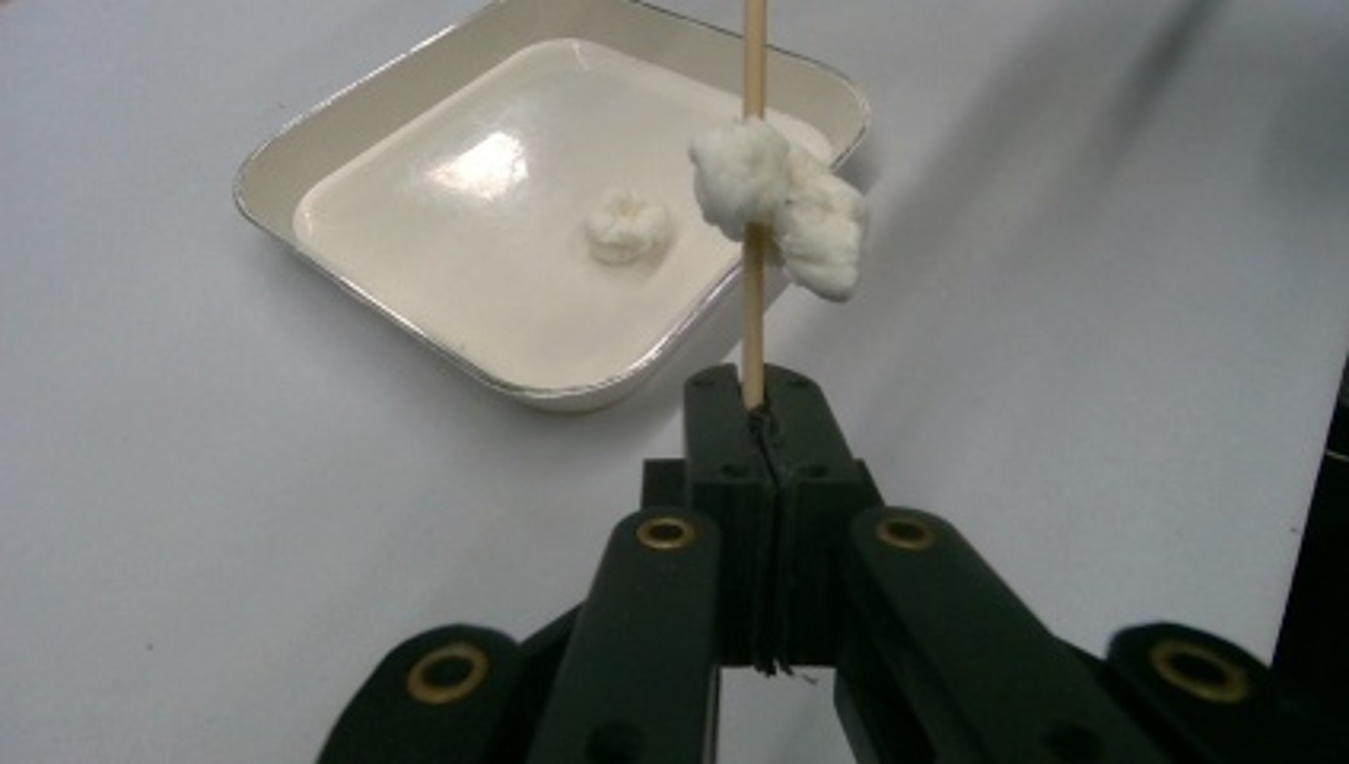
* **the shallow white tray @ (434, 183) or the white cotton wad @ (631, 224) farther away:** The shallow white tray
